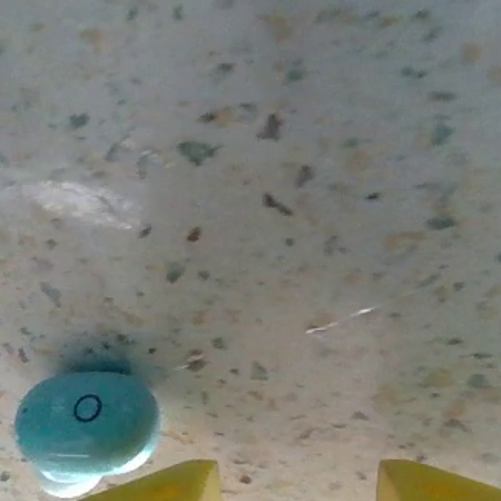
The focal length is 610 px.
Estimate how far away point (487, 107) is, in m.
0.07
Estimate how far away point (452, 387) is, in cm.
9.0
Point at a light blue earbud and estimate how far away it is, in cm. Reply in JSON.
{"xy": [87, 426], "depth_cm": 8.9}
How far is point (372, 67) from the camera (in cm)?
6.7
